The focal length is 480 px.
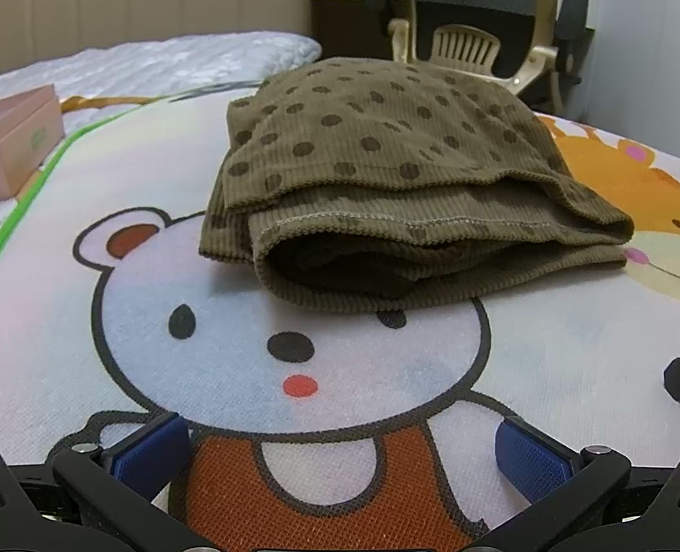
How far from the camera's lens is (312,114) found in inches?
9.15

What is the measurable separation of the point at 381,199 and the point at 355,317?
53 millimetres

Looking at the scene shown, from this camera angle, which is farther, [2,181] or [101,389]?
[2,181]

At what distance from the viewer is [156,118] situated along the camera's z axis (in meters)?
0.422

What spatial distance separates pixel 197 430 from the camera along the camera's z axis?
5.92 inches

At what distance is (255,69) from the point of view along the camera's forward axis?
0.733 m

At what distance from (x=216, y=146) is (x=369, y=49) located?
131.2cm

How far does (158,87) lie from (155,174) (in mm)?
425

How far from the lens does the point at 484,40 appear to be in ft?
3.598

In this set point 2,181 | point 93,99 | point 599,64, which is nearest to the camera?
point 2,181

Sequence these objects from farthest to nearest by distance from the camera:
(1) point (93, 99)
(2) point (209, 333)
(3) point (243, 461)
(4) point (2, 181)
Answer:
(1) point (93, 99) → (4) point (2, 181) → (2) point (209, 333) → (3) point (243, 461)

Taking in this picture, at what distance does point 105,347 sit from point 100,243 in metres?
0.087

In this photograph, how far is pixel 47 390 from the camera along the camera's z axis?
0.152m

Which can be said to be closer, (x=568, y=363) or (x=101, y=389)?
(x=101, y=389)

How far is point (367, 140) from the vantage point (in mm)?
222

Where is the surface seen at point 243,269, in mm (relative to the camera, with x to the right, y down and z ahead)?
(-46, -3, 227)

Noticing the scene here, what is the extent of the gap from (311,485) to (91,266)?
0.528 feet

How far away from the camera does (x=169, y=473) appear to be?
118 mm

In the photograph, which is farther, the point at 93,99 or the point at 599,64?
the point at 599,64

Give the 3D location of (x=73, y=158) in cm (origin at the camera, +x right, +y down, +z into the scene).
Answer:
(-22.8, -10.4, 35.8)

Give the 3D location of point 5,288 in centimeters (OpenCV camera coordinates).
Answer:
(-16.5, 0.3, 19.5)

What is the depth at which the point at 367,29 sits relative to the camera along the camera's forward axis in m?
1.407

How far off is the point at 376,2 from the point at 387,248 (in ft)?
4.200
